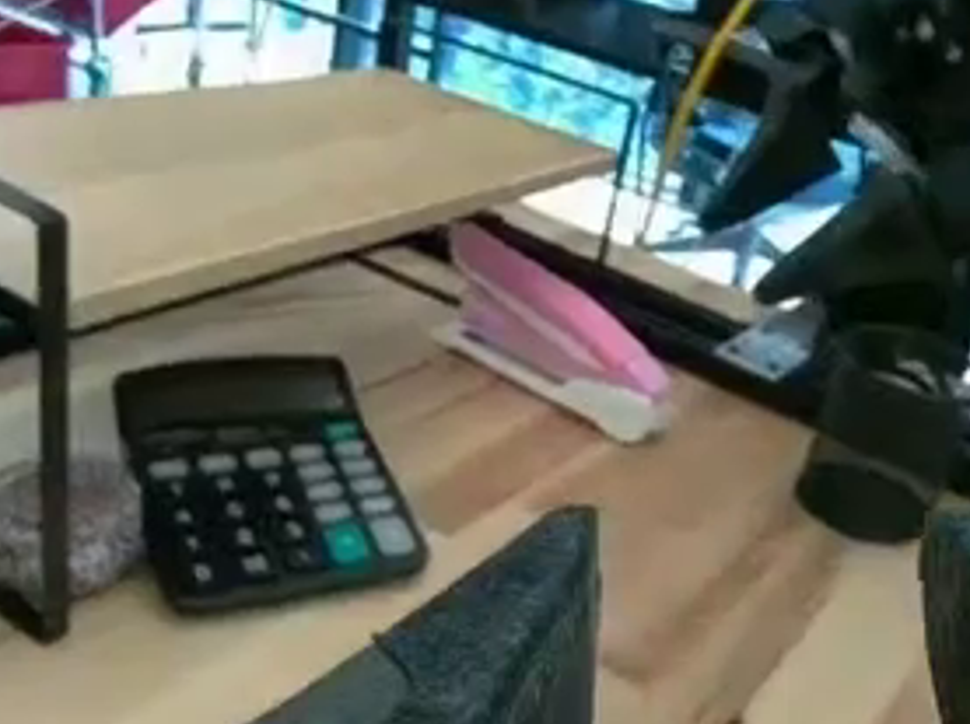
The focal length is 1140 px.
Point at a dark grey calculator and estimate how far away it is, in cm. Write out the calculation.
Location: (278, 526)
Edges: (144, 499), (378, 454)
Size in pixels = sqrt((378 - 144)**2 + (499 - 454)**2) = 238 px
Actual size ~ 11.1 cm
Distance from the camera = focal length * actual size / size in pixels = 1140 * 11.1 / 238 = 53.2 cm
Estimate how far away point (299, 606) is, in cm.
51.3
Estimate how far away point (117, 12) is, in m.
3.545
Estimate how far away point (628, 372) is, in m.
0.700
